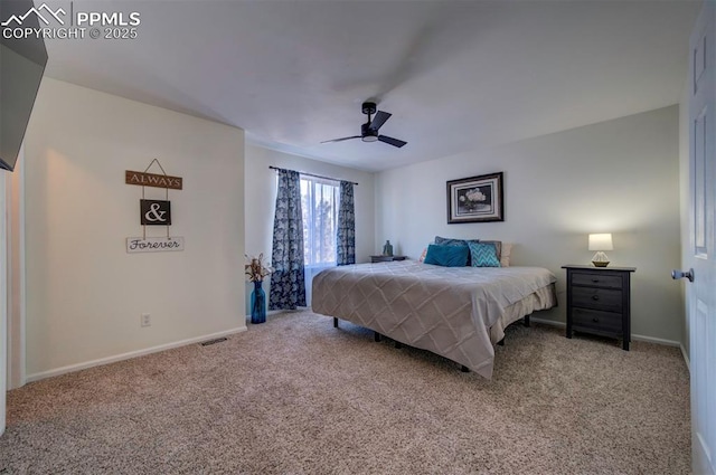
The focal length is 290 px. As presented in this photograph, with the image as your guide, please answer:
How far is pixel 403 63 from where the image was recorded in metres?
2.17

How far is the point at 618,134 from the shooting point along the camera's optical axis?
325 centimetres

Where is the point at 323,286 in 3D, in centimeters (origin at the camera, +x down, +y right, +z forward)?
(60, -42, 352)

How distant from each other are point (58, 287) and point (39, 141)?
1208 millimetres

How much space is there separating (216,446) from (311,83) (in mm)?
2625

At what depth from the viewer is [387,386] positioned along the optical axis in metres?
2.18

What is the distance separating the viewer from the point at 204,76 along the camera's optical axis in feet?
7.70

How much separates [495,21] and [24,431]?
12.2 feet

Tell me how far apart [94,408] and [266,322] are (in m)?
2.02

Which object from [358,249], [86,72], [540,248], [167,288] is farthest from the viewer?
[358,249]

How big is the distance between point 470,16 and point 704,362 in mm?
2027

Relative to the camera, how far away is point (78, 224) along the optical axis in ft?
8.22

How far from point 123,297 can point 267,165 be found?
245cm

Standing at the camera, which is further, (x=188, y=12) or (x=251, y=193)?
(x=251, y=193)

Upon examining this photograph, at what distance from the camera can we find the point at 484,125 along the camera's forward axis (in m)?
3.42

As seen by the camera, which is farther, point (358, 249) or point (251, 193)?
point (358, 249)

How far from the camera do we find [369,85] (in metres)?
2.49

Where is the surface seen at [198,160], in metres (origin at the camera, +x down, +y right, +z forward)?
(-0.86, -1.77, 3.20)

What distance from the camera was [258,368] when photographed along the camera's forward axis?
250 centimetres

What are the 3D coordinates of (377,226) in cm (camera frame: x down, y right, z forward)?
(-23, 40, 588)

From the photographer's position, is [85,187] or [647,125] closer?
[85,187]

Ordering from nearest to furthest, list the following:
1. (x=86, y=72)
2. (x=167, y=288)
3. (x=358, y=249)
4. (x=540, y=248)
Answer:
1. (x=86, y=72)
2. (x=167, y=288)
3. (x=540, y=248)
4. (x=358, y=249)

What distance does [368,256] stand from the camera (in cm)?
580
